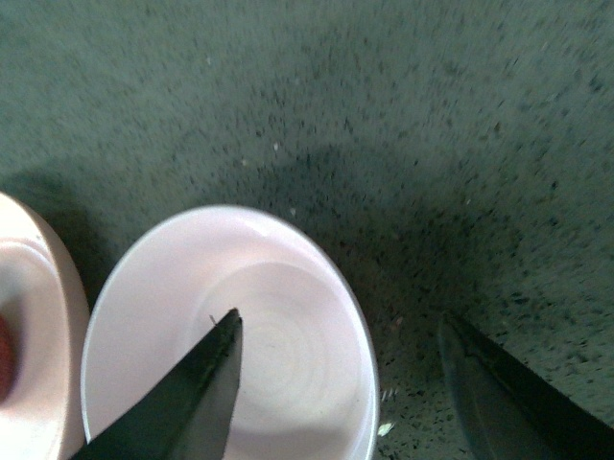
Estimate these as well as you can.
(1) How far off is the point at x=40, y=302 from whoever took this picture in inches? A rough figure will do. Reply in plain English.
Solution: Around 9 in.
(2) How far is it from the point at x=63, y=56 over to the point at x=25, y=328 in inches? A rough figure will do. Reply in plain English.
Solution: Roughly 8 in.
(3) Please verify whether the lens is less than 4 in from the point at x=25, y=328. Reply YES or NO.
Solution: NO
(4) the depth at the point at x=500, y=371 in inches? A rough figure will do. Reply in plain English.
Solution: The camera is 3 in from the point at x=500, y=371.
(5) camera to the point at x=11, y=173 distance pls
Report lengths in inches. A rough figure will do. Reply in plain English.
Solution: The camera is 10 in from the point at x=11, y=173.
